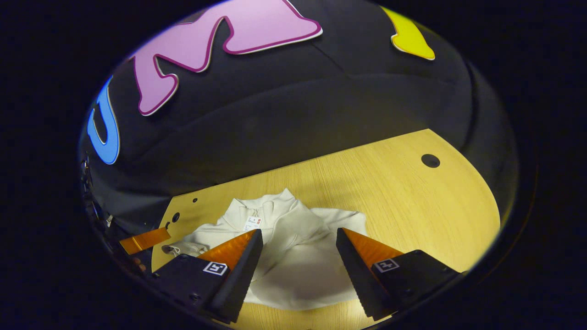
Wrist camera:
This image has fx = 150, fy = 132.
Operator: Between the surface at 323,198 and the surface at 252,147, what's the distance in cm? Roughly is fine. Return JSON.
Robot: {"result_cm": 20}
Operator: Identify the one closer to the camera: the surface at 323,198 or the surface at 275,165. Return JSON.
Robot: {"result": "surface at 323,198"}
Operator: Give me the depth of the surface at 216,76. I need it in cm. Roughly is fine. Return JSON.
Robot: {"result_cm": 17}
